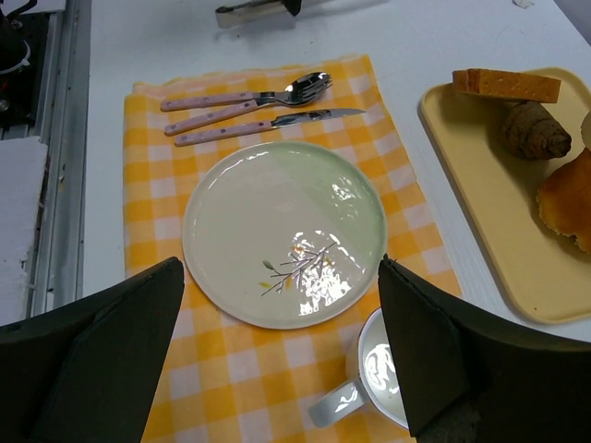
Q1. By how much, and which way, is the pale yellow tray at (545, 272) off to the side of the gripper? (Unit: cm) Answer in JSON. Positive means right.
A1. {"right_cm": 26.3}

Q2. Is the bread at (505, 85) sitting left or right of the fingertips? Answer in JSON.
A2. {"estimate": "right"}

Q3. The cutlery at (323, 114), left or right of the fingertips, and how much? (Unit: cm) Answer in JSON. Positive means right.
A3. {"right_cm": 3.9}

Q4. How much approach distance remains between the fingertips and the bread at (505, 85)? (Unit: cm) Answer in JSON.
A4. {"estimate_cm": 28.1}

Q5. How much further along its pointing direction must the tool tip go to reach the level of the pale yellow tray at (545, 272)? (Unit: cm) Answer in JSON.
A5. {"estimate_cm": 11.6}

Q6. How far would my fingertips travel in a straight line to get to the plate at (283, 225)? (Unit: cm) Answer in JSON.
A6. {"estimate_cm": 23.2}

